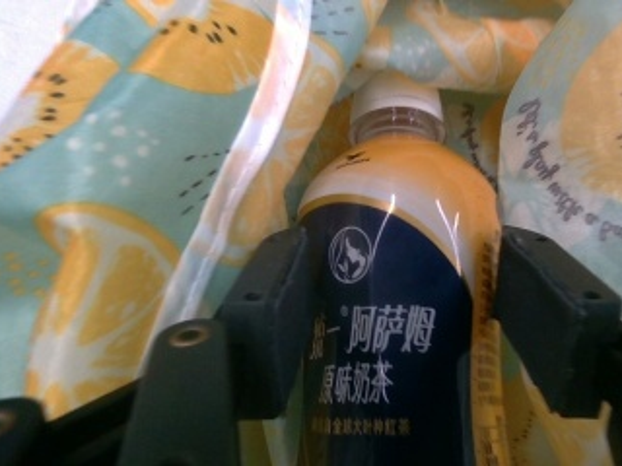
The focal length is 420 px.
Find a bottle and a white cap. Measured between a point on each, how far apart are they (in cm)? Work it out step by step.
Bottle: at (399, 220), depth ≈ 8.7 cm
White cap: at (389, 90), depth ≈ 13.7 cm
Difference across the image ≈ 4.4 cm
Depth difference = 13.7 - 8.7 = 5.0 cm
Distance = √(difference across the image² + depth difference²) = √(4.4² + 5.0²) = 6.7 cm
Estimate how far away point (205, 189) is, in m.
0.104
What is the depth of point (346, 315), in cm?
8.7
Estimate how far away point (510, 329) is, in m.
0.089
